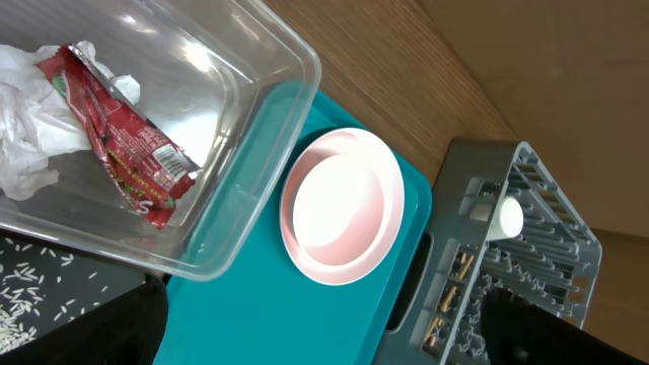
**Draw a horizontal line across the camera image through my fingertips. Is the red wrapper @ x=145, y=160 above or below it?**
above

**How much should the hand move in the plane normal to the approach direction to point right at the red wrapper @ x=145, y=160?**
0.143 m left / 0.026 m down

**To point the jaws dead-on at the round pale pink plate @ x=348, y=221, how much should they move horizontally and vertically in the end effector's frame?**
0.028 m right / 0.153 m down

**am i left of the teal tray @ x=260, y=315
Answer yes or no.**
no

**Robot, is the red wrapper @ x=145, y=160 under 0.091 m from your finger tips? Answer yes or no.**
no

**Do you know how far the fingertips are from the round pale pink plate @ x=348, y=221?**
0.322 m

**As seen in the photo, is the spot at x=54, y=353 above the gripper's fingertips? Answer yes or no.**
no

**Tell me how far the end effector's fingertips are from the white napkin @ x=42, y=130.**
0.231 m

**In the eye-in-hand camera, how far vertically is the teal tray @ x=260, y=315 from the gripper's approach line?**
0.216 m down

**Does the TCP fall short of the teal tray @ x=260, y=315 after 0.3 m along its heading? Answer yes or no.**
no

